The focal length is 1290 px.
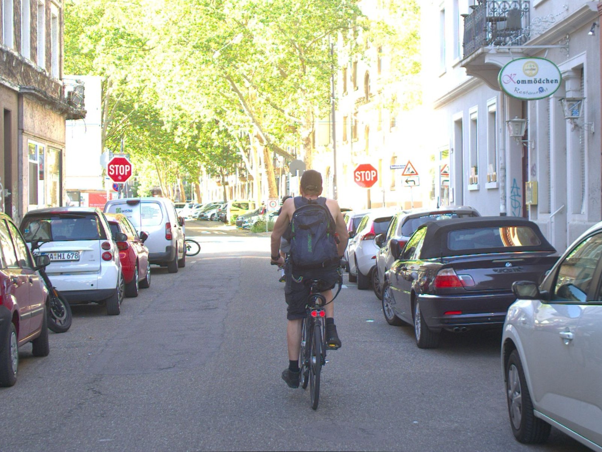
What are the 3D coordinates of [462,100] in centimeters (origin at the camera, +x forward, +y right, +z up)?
(3730, 466, 360)

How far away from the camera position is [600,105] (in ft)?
71.1

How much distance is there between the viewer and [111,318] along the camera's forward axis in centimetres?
1769

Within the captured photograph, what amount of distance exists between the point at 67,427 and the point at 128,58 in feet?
200

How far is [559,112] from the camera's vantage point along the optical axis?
2552 centimetres

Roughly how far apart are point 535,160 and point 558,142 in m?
3.15

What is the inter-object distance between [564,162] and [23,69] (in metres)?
14.9

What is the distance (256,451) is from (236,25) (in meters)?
60.6

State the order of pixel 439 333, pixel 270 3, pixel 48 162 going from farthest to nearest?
1. pixel 270 3
2. pixel 48 162
3. pixel 439 333

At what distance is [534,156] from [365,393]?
18.9m

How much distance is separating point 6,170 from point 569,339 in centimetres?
2550

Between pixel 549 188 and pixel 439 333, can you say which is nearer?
pixel 439 333

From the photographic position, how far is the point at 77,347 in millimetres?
14148

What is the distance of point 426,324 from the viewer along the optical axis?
13961 millimetres

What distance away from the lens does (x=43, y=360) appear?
13046 millimetres

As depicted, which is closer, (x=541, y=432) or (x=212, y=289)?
(x=541, y=432)

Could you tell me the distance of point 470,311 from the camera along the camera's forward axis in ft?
42.9

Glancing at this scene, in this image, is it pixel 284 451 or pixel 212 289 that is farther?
pixel 212 289

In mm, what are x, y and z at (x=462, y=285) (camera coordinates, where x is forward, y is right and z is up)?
(13069, 1639, -595)

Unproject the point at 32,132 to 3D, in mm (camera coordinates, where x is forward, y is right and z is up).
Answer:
(33988, -7108, 2441)

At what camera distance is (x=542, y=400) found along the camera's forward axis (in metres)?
7.93

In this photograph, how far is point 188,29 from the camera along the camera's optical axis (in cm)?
7035

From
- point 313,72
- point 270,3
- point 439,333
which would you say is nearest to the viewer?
point 439,333
